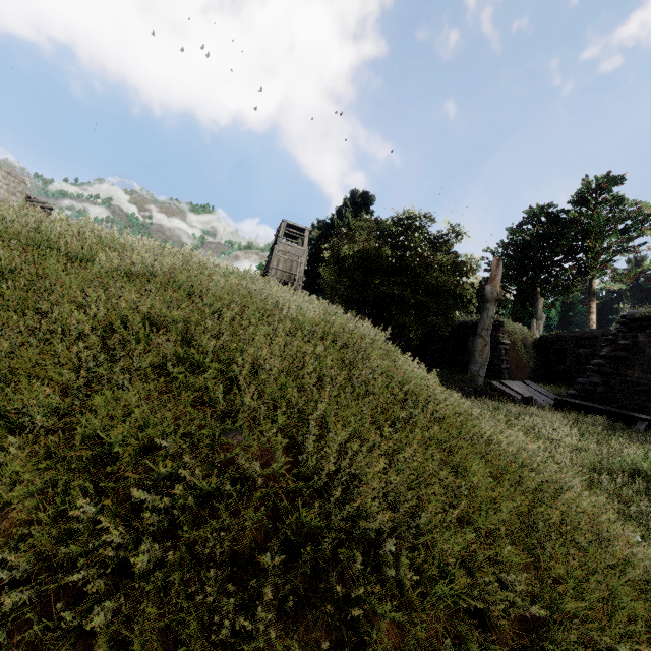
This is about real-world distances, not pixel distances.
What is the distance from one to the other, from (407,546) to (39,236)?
2898 mm

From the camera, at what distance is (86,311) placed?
5.75ft

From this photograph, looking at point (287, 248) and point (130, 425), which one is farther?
point (287, 248)

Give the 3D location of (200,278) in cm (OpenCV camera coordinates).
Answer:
(-98, -37, 256)

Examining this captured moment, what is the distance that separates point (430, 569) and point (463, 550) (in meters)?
0.15

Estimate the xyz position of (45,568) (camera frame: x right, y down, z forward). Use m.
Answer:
(-0.95, 0.82, 1.10)

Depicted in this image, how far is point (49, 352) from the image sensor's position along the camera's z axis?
1460 millimetres

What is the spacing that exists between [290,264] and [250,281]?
1173 inches

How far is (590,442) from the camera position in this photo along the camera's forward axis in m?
5.76

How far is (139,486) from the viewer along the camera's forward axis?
1301mm

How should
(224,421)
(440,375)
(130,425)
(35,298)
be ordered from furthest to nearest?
(440,375) > (35,298) > (224,421) > (130,425)

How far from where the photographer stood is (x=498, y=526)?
1.51m

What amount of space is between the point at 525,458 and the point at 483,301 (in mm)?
10353

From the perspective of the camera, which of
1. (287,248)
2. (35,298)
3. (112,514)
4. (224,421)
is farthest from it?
(287,248)

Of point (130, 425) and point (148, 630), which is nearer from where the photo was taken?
point (148, 630)

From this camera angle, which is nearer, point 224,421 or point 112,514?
point 112,514

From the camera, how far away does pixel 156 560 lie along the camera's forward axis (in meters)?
1.18

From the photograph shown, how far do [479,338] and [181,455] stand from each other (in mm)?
11577

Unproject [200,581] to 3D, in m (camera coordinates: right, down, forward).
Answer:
(-0.44, 0.91, 1.16)

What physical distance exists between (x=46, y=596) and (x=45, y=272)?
1.89 m

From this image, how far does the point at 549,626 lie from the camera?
1.31 m

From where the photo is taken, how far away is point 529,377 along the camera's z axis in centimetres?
1409

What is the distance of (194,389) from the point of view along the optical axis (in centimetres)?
161
